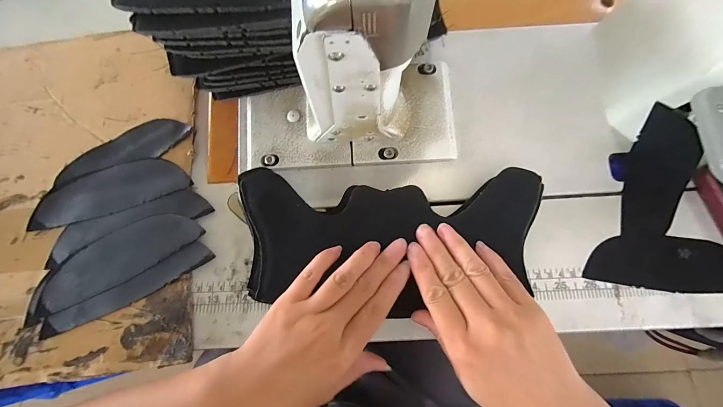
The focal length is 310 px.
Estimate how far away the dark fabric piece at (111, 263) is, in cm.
27.7
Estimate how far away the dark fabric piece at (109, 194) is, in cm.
29.7
